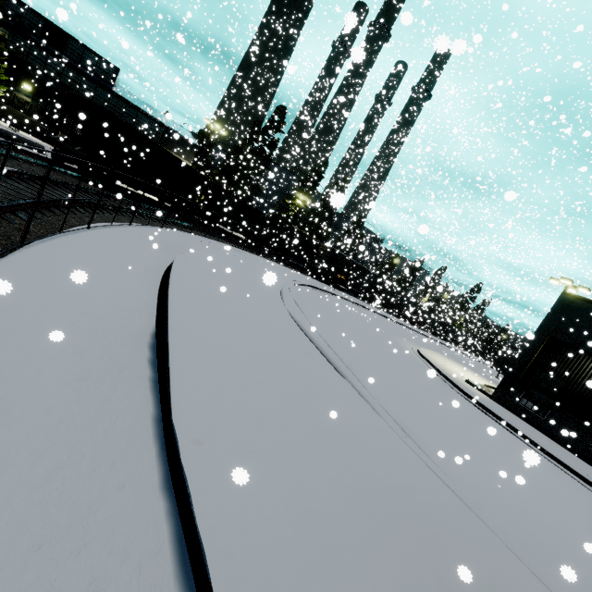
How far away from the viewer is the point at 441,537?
13.5 ft

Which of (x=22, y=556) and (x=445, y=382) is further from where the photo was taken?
(x=445, y=382)

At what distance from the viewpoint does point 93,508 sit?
250 centimetres

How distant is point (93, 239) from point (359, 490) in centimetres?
982

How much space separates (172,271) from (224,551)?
27.3 ft

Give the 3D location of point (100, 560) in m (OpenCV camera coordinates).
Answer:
(-1.47, 1.99, 2.23)

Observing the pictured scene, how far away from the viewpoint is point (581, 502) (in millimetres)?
9656

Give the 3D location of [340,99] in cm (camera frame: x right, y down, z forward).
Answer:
(140, -613, 923)

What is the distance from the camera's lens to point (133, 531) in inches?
102

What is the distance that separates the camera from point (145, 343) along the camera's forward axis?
5.66m

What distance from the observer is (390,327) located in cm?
3297

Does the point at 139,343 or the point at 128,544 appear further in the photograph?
the point at 139,343

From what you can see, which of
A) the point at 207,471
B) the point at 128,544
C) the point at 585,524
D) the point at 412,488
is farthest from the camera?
the point at 585,524

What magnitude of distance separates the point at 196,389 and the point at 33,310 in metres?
2.77

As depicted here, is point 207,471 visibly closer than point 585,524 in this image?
Yes

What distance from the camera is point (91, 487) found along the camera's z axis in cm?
263

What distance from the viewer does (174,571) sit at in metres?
2.58

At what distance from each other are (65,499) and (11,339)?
2.43 meters

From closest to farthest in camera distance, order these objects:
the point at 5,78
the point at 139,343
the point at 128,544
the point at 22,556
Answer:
the point at 22,556
the point at 128,544
the point at 139,343
the point at 5,78

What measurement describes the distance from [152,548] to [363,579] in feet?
6.78

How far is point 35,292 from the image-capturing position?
4957 mm

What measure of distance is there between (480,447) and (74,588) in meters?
11.2

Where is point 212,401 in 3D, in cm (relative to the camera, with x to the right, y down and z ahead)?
(-123, 155, 434)
